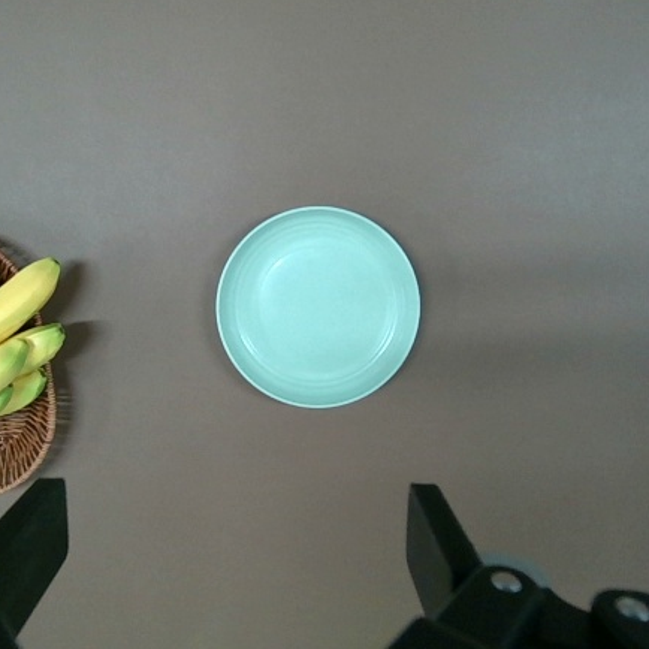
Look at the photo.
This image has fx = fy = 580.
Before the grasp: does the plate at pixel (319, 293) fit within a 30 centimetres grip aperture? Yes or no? yes
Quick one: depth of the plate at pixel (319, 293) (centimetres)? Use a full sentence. The distance between the lens and the plate at pixel (319, 293) is 58.2 centimetres.
